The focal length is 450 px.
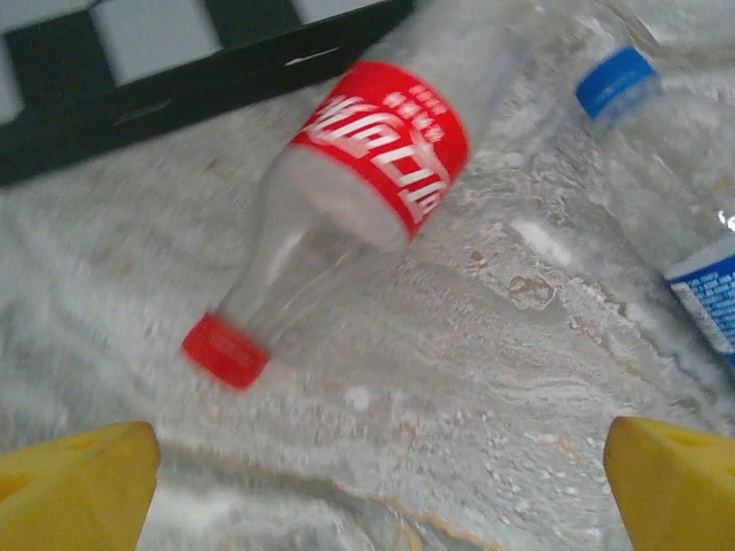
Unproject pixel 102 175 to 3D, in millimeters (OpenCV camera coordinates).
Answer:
(-128, -48, 211)

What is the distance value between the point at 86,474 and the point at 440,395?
148mm

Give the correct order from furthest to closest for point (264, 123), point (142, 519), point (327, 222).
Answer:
point (264, 123) → point (327, 222) → point (142, 519)

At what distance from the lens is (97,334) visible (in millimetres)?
195

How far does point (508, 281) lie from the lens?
211mm

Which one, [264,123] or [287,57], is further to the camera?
[264,123]

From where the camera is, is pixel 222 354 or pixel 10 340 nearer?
pixel 222 354

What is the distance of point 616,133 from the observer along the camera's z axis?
0.207 metres

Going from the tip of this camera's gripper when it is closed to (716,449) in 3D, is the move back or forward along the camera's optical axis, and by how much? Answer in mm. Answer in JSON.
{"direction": "back", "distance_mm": 20}

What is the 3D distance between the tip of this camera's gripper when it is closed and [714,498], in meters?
0.056

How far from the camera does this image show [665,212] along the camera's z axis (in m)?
0.198

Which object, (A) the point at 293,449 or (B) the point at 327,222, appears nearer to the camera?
(B) the point at 327,222

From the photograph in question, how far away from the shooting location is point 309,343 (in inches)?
7.84

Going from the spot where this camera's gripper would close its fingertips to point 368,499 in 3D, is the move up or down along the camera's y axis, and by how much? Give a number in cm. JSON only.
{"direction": "down", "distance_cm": 5.8}

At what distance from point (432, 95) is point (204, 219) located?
0.383 feet

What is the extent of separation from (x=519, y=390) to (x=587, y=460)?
0.041m

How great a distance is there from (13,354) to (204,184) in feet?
0.360

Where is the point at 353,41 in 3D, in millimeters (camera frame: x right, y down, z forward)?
(-9, -109, 209)

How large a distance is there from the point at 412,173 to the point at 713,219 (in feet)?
0.420

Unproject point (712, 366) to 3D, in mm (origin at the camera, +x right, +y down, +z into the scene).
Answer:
(158, 42, 207)

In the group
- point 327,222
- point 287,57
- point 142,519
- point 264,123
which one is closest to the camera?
point 142,519

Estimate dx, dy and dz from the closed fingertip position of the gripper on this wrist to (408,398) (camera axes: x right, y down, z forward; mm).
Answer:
(14, 18, 103)

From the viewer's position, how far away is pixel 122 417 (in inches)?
7.40

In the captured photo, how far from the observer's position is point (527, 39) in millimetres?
243

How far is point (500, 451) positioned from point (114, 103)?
0.717ft

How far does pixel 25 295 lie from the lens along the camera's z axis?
197 mm

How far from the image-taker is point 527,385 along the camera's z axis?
0.200 metres
